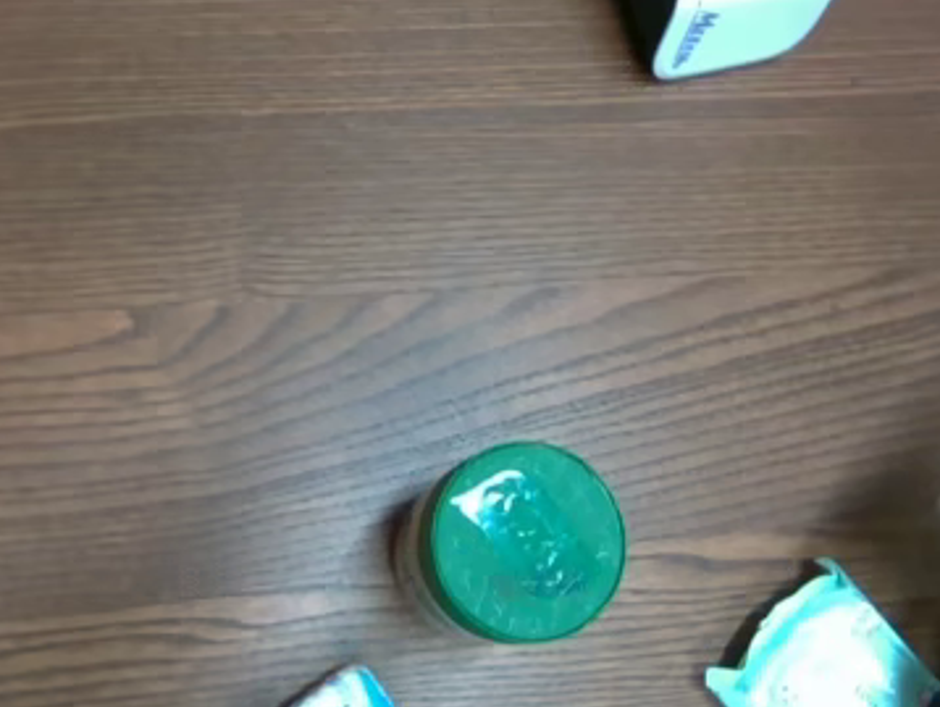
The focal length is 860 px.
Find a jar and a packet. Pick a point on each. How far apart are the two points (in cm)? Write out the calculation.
Jar: pixel (510, 534), depth ≈ 27.0 cm
Packet: pixel (825, 689), depth ≈ 33.8 cm
Gap in the image plane ≈ 15.1 cm
Depth gap = 33.8 - 27.0 = 6.8 cm
Distance = sqrt(gap in the image plane^2 + depth gap^2) = sqrt(15.1^2 + 6.8^2) = 16.6 cm
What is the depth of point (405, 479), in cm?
35.8
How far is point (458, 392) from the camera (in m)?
0.369
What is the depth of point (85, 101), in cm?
37.0
